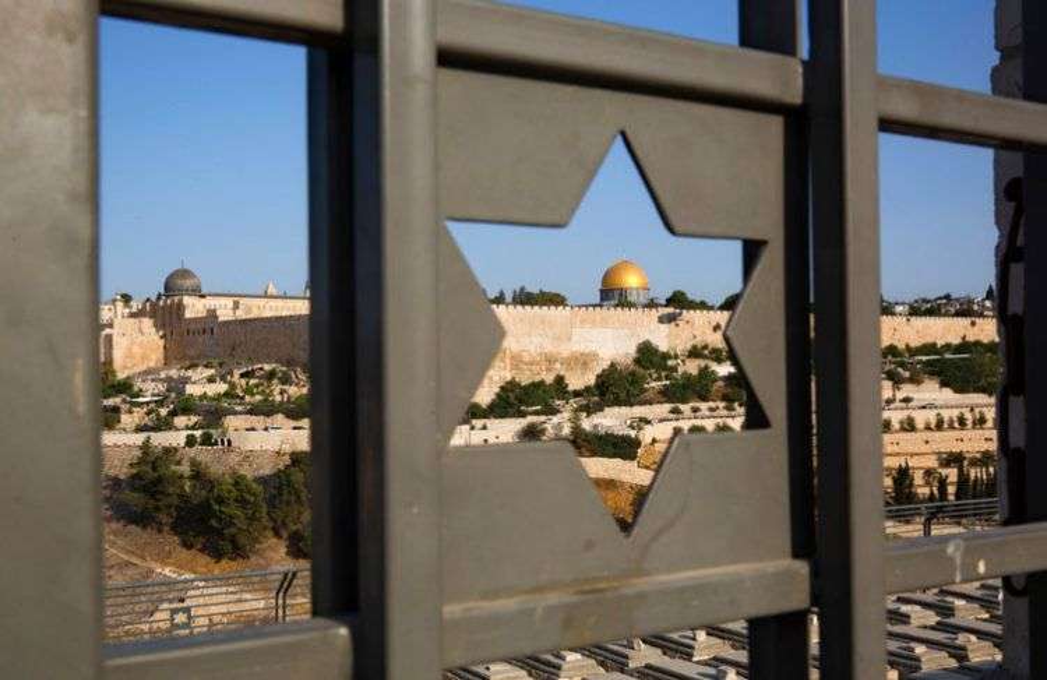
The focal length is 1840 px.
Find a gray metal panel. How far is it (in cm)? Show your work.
Location: (547, 479)
Endpoints: (602, 638), (619, 94)
Size in the image = √((619 - 602)² + (638 - 94)²) = 544 px
True size ≈ 33.9 cm
Distance = focal length × true size / size in the image = 1840 × 33.9 / 544 = 114.7 cm
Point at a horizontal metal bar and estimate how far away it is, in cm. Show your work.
Location: (621, 610)
Endpoints: (443, 641), (808, 580)
Size in the image = √((808 - 443)² + (641 - 580)²) = 370 px
True size ≈ 23.0 cm
Distance = focal length × true size / size in the image = 1840 × 23.0 / 370 = 114.4 cm
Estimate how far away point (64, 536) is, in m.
1.117
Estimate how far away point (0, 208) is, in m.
1.114
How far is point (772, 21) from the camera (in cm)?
116.6
